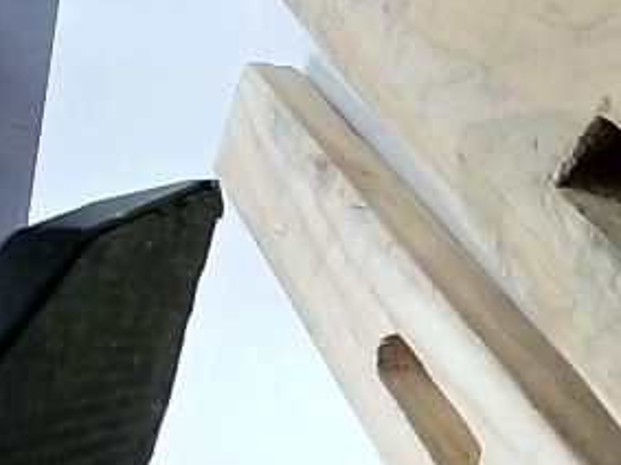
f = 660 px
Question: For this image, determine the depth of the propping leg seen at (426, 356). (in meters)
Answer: 0.123 meters

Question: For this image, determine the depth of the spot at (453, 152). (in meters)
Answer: 0.126 meters

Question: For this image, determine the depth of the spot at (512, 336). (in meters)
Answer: 0.113 meters

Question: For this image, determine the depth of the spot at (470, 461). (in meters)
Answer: 0.122 meters

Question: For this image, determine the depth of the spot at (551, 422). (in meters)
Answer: 0.101 meters

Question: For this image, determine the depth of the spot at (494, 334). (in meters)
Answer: 0.113 meters

